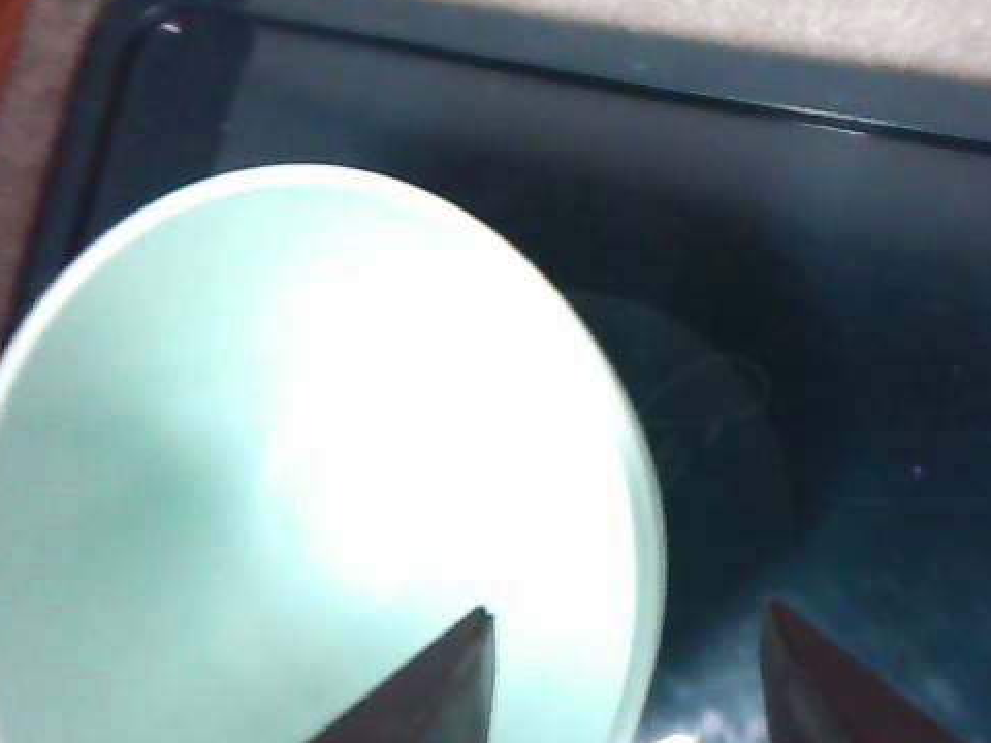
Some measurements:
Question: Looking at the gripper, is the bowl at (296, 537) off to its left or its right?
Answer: left

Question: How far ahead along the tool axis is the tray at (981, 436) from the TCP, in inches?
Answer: 1.7in

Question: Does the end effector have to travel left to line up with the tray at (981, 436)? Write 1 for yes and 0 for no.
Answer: 0

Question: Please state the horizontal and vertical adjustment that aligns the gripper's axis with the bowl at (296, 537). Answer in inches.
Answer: left by 2.7in; down by 0.9in

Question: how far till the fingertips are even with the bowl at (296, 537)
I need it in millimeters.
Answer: 69mm

